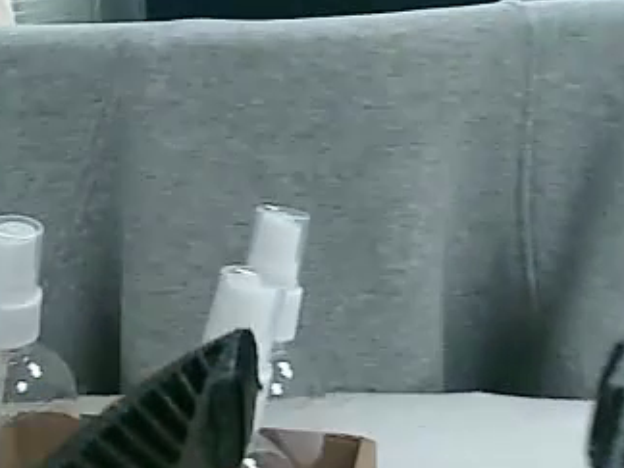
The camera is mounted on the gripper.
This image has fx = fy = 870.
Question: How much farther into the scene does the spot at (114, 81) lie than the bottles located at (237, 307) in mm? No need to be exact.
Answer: 150

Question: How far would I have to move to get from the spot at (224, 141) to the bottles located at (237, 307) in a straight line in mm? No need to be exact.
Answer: 163

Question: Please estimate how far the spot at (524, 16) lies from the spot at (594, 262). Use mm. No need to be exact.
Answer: 129

